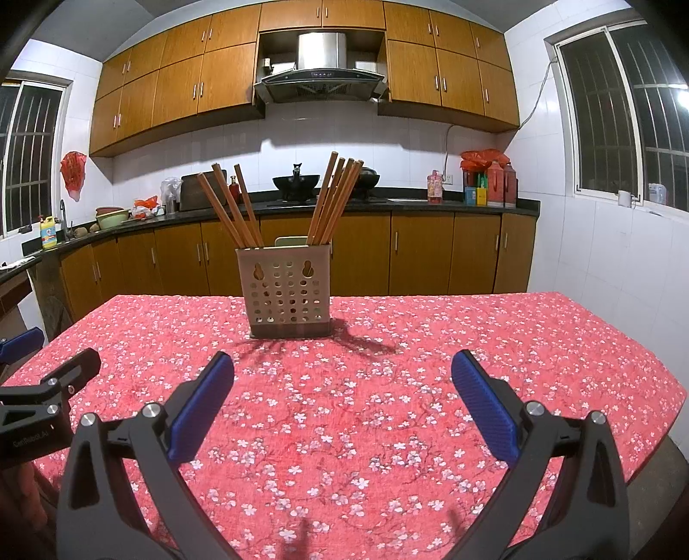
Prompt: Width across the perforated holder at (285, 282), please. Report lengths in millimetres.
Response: Close to 128 mm.

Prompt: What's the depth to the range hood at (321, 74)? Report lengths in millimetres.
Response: Depth: 1284 mm.

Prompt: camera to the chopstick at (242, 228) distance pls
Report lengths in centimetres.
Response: That's 32.7 cm.

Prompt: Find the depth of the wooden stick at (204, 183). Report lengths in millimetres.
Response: Approximately 274 mm.

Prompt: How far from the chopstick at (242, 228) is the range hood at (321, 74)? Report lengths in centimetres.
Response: 155.2 cm

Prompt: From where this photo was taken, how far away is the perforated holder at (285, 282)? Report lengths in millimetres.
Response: Estimated at 367 mm.

